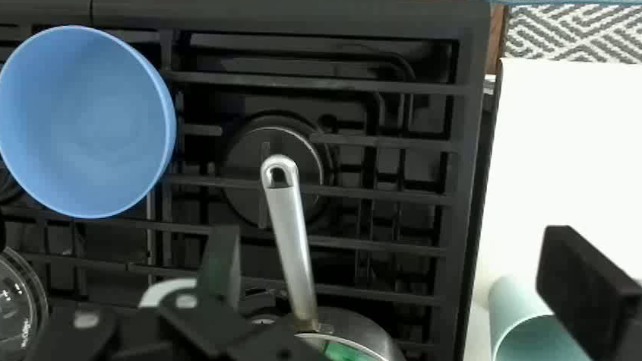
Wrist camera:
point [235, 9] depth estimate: 51.9 cm.
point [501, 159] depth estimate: 55.5 cm.
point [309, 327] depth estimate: 48.5 cm.
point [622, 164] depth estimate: 54.4 cm.
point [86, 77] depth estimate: 54.2 cm.
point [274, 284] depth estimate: 57.5 cm.
